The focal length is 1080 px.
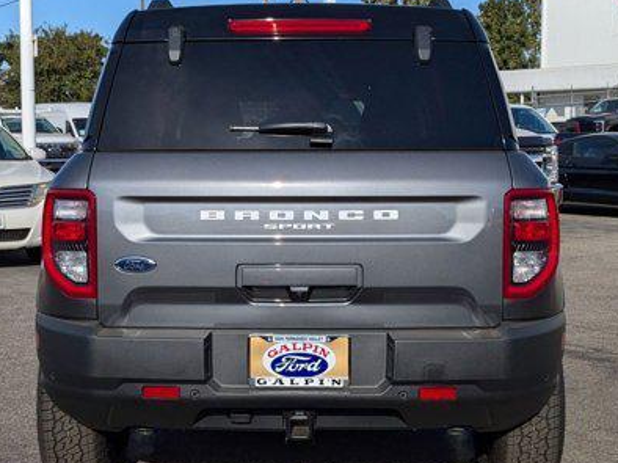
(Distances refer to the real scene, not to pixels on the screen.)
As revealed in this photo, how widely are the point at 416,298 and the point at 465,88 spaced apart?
2.80 feet

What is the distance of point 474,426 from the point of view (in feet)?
12.9

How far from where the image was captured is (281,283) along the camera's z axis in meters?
3.74

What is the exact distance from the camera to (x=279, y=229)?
374cm

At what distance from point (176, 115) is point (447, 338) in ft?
4.19

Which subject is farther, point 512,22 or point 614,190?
point 512,22

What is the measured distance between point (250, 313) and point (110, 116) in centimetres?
92

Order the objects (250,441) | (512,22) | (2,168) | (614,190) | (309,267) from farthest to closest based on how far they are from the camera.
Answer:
(512,22) → (614,190) → (2,168) → (250,441) → (309,267)

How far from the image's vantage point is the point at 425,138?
3946 mm

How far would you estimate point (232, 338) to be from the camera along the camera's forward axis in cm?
374

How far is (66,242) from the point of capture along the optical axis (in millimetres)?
3831

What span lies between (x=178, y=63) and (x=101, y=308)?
0.97 metres

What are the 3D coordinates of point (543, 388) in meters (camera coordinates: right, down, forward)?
(0.84, 0.56, 3.92)

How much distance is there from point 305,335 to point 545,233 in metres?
0.93

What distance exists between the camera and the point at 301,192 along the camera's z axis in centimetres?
375

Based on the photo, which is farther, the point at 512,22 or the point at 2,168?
the point at 512,22

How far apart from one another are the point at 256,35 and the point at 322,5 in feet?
1.11

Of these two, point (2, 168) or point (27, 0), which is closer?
point (2, 168)

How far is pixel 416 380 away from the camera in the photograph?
3.75 m

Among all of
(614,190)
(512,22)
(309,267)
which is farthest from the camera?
(512,22)

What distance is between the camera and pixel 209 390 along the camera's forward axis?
3.75 meters

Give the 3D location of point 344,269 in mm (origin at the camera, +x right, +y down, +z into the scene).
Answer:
(122, 130, 3745)

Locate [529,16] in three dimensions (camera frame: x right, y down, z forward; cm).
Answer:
(1509, -1472, 7364)
